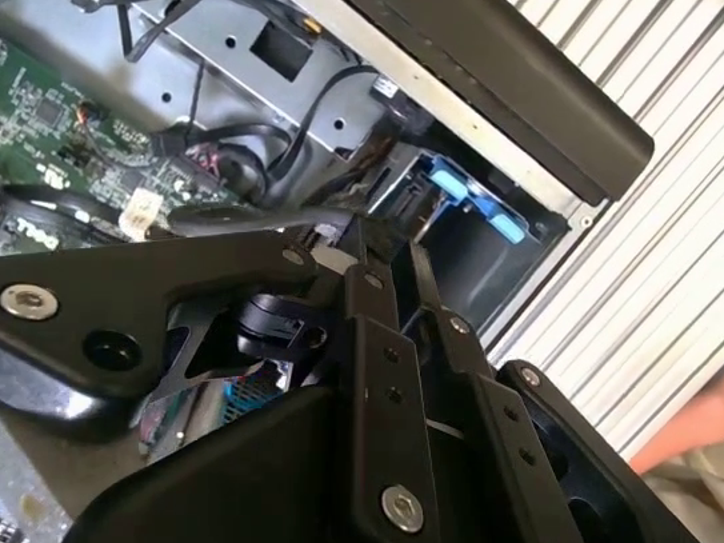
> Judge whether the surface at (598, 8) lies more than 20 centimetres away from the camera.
Yep.
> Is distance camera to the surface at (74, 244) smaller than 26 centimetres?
Nope.
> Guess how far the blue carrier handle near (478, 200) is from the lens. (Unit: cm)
Depth: 23.7 centimetres.
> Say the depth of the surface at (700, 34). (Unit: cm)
It's about 36.0 centimetres away.
